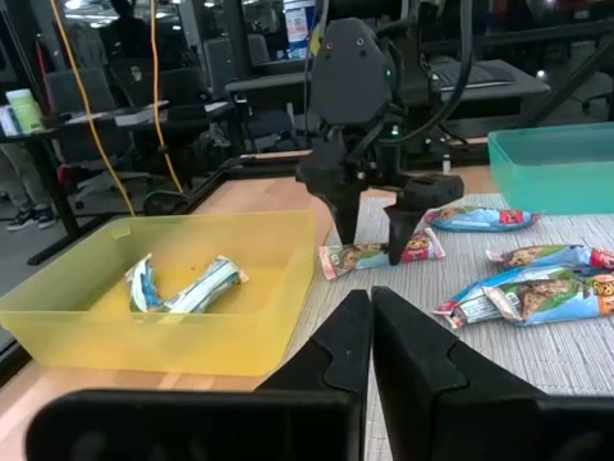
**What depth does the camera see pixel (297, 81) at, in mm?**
1016 mm.

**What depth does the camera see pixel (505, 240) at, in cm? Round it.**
47 cm.

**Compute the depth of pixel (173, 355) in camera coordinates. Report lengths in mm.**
333 mm.

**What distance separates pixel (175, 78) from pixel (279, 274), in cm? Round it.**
207 cm.

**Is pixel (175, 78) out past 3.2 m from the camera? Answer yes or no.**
No.

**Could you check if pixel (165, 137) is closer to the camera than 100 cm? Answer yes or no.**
No.

